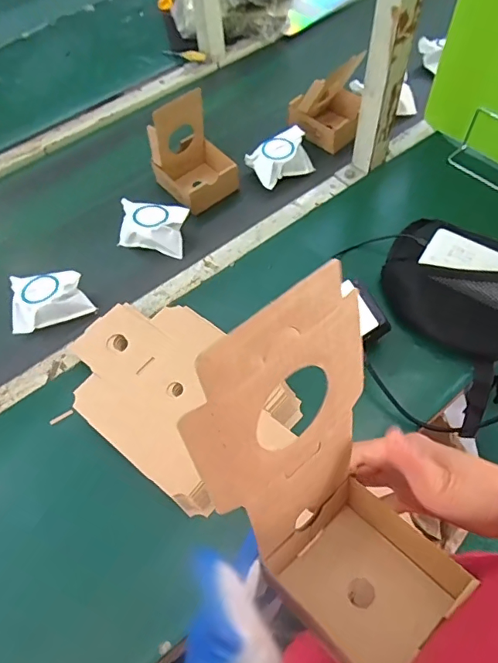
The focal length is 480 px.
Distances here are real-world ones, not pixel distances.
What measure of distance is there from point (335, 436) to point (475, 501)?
0.380ft

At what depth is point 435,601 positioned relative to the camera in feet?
1.128

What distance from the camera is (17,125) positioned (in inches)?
38.81

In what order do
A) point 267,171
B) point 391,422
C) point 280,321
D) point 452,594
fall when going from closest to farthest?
1. point 280,321
2. point 452,594
3. point 391,422
4. point 267,171

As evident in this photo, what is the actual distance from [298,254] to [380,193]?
0.199m

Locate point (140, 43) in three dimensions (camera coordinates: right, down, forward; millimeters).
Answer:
(-251, -665, 1099)

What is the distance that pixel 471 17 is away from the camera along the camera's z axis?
1.774 feet

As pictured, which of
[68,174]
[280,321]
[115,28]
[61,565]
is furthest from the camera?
[115,28]

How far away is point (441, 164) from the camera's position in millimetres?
797

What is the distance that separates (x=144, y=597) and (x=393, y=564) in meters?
0.268

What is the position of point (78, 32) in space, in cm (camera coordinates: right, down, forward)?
(-41.2, -72.4, 115.0)

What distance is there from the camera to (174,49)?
3.494ft

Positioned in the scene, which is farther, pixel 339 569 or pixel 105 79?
pixel 105 79

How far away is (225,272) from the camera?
70.0 cm

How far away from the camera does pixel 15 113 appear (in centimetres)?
100.7

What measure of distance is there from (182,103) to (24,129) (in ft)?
1.464

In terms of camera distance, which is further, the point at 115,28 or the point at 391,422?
the point at 115,28

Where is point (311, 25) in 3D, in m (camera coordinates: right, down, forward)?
(0.140, -0.688, 1.067)

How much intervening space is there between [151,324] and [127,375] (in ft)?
0.258

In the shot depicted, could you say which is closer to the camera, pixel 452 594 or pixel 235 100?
pixel 452 594

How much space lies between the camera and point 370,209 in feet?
2.586

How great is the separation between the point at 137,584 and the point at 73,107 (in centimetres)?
95.1

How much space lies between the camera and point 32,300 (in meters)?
0.669
